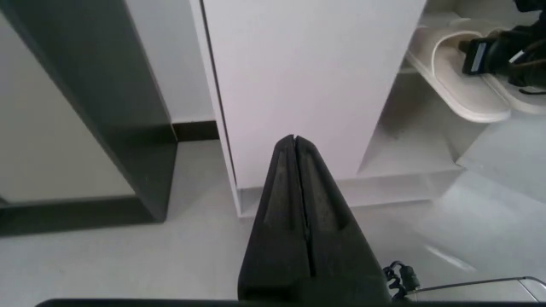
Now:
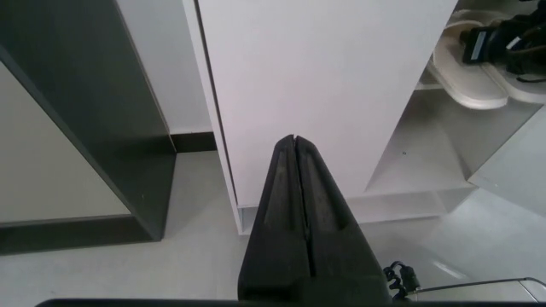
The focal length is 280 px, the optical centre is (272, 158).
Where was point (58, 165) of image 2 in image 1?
[69, 144]
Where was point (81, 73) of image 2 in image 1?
[90, 58]
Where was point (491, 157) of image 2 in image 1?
[477, 138]
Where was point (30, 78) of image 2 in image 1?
[46, 57]
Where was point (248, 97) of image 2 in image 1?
[245, 77]
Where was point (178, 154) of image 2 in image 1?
[180, 143]
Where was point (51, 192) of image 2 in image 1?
[61, 172]
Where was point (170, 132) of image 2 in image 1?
[171, 121]
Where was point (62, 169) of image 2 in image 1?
[72, 148]
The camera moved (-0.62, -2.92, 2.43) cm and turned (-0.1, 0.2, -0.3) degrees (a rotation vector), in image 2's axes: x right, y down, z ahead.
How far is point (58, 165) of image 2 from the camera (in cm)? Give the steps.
Match in image 1: (69, 144)
Lens distortion: small
Without the rotation = (69, 144) rotated by (0.1, -0.2, 0.3) degrees = (68, 142)
Parallax in y = 142 − 165 = -23 px
Pixels from centre = 142 − 158 = -16 px
Depth = (focal length × move down − pixels from centre × move ahead) / parallax = (280 × (-2.92) − (-16) × 2.43) / (-23) = (-817.6 − (-38.88)) / (-23) = -778.72 / (-23) = 33.9 cm
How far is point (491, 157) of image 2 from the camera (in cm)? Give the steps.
Match in image 1: (477, 138)
Lens distortion: small
Without the rotation = (477, 138) rotated by (0.1, -0.2, 0.3) degrees = (476, 139)
Parallax in y = 139 − 157 = -18 px
Pixels from centre = 139 − 158 = -19 px
Depth = (focal length × move down − pixels from centre × move ahead) / parallax = (280 × (-2.92) − (-19) × 2.43) / (-18) = (-817.6 − (-46.17)) / (-18) = -771.43 / (-18) = 42.9 cm
